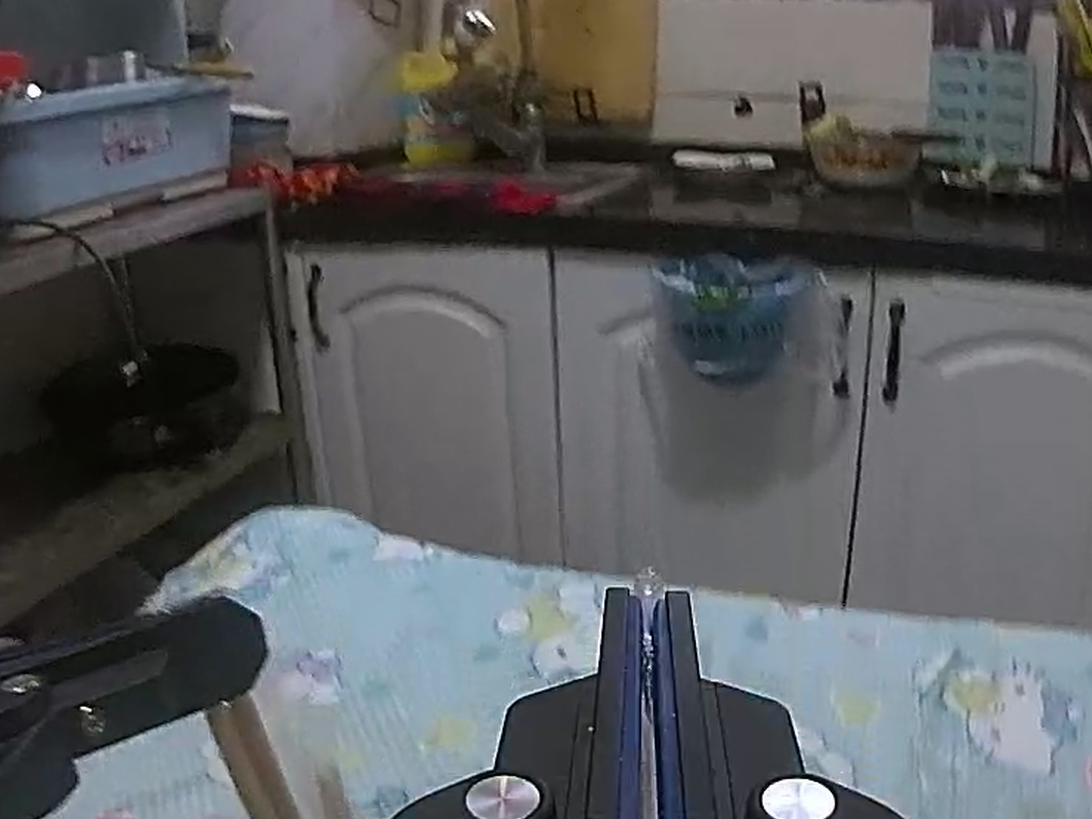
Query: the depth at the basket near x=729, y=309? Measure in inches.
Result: Around 38.9 in
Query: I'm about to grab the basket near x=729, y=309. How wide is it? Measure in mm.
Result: Around 140 mm
